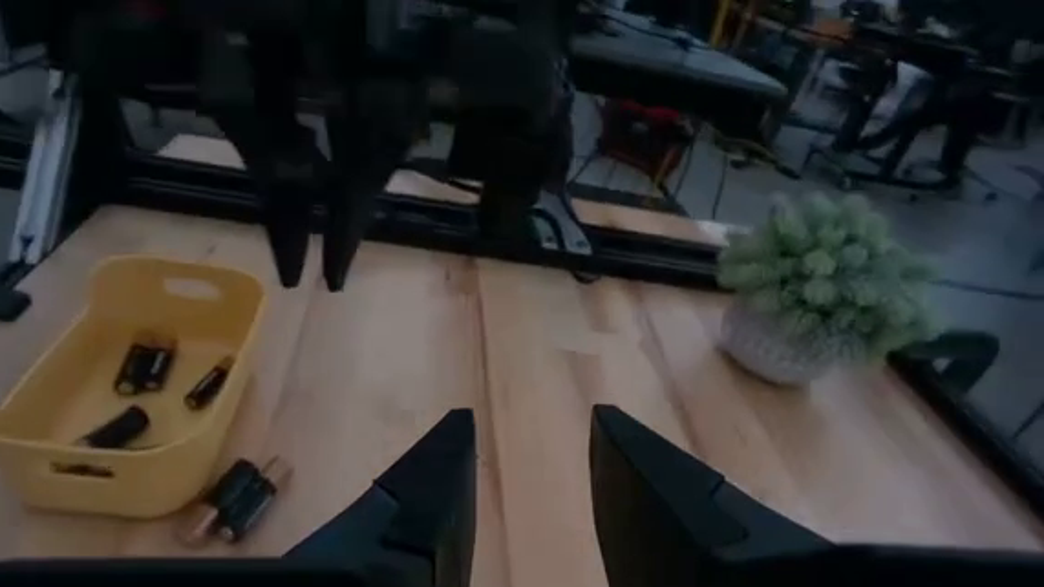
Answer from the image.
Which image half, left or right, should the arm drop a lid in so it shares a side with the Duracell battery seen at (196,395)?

left

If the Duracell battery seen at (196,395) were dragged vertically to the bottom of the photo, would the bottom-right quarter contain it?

no

